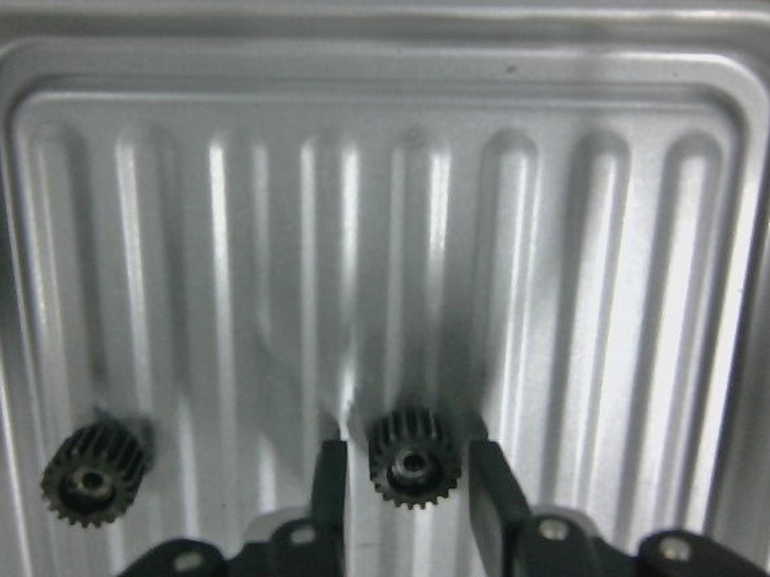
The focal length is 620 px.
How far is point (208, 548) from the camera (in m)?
0.108
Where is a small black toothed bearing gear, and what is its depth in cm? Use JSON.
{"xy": [415, 459], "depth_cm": 14.7}
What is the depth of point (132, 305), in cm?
14.7
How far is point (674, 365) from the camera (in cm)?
14.9
